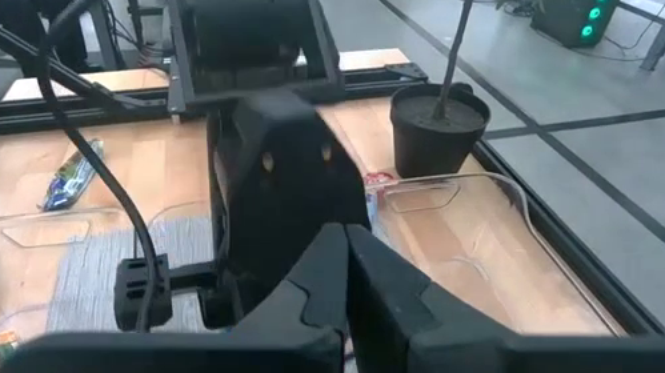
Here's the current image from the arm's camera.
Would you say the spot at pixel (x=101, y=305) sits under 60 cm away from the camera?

Yes.

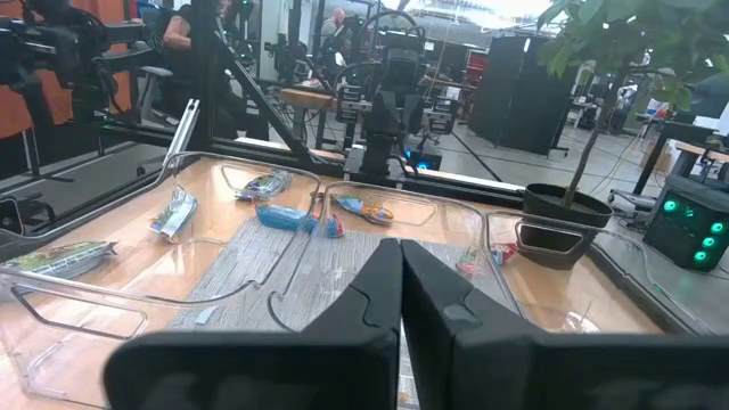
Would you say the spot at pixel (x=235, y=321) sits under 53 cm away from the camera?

Yes.

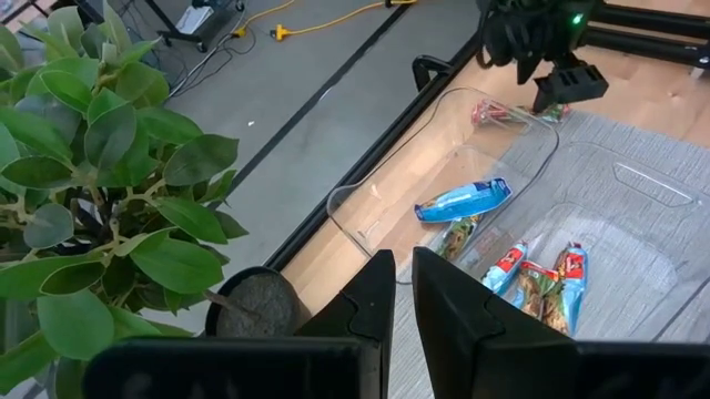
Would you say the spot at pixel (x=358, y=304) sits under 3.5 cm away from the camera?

No.

